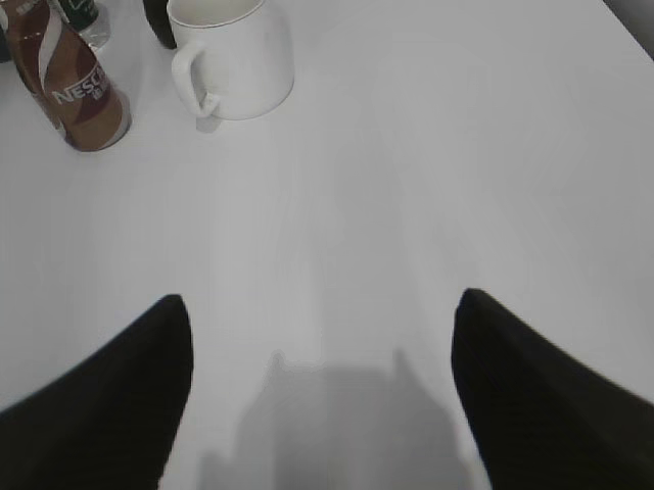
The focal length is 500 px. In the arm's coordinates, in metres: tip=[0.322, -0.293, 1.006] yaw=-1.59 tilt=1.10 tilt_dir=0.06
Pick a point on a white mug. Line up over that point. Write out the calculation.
White mug: pixel (235, 46)
Spot straight below the gripper: (374, 483)
Offset right in the image ≈ -0.072 m
Offset up in the image ≈ 0.275 m
Image right, in the arm's axes = (cos(yaw), sin(yaw)) = (cos(-1.59), sin(-1.59)) = (-0.019, -1.000)
Image up, in the arm's axes = (-sin(yaw), cos(yaw)) = (1.000, -0.019)
Move = offset right · image right + offset up · image up = -0.072 · (-0.019, -1.000) + 0.275 · (1.000, -0.019) = (0.276, 0.067) m
New position = tip + move = (0.322, -0.293) + (0.276, 0.067) = (0.598, -0.226) m
Length of the move = √(0.276² + 0.067²) = 0.284 m
Already lined up (within 0.02 m)? 0.284 ≥ 0.02, so no
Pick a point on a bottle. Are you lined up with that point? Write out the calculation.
Bottle: pixel (62, 74)
Spot straight below the gripper: (374, 483)
Offset right in the image ≈ -0.192 m
Offset up in the image ≈ 0.252 m
Image right, in the arm's axes = (cos(yaw), sin(yaw)) = (cos(-1.59), sin(-1.59)) = (-0.019, -1.000)
Image up, in the arm's axes = (-sin(yaw), cos(yaw)) = (1.000, -0.019)
Move = offset right · image right + offset up · image up = -0.192 · (-0.019, -1.000) + 0.252 · (1.000, -0.019) = (0.256, 0.187) m
New position = tip + move = (0.322, -0.293) + (0.256, 0.187) = (0.578, -0.106) m
Length of the move = √(0.256² + 0.187²) = 0.317 m
Lined up (within 0.02 m)? 0.317 ≥ 0.02, so no
